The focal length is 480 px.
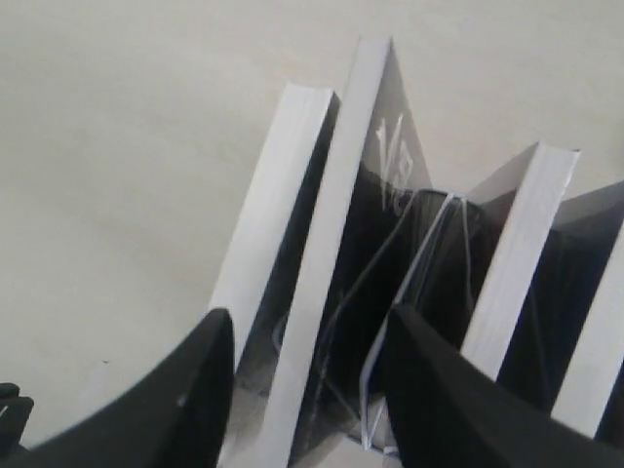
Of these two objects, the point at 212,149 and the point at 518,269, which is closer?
the point at 518,269

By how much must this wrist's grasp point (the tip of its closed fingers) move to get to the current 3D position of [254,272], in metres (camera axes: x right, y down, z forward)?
(-0.017, -0.014, 0.032)

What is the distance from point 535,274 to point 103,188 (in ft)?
1.270

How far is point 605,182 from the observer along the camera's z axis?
320 millimetres

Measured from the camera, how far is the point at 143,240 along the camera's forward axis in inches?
16.25

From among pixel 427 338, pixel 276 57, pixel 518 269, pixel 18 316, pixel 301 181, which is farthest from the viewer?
pixel 18 316

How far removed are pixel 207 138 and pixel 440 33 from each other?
0.204 meters

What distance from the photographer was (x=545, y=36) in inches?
13.51

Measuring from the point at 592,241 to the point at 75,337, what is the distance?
1.336 feet

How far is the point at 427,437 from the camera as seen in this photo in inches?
3.26

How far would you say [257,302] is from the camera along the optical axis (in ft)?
0.490

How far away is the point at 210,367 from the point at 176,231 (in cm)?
32.7

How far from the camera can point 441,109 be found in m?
0.357

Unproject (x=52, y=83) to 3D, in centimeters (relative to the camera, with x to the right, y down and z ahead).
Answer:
(-24.8, -12.6, 46.5)

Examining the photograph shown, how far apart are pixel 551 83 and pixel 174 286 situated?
324 millimetres

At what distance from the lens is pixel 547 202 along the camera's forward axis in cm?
13.7

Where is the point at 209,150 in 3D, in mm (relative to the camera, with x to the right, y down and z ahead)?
(-86, -54, 407)

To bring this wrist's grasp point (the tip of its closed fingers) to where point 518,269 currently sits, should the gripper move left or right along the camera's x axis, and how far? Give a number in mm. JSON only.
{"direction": "right", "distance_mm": 59}

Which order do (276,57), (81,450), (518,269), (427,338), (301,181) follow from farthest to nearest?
(276,57), (301,181), (518,269), (427,338), (81,450)

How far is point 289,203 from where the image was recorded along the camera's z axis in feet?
0.509

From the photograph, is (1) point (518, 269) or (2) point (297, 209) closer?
(1) point (518, 269)

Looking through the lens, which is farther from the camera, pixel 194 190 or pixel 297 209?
pixel 194 190

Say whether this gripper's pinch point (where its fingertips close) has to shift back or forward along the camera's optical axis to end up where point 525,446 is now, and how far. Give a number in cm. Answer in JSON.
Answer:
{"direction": "back", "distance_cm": 5.7}

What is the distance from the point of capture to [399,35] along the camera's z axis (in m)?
0.374

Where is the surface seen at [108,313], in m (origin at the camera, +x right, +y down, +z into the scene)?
(-0.172, 0.084, 0.412)

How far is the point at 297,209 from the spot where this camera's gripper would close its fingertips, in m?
0.050

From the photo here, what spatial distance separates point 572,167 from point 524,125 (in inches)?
8.73
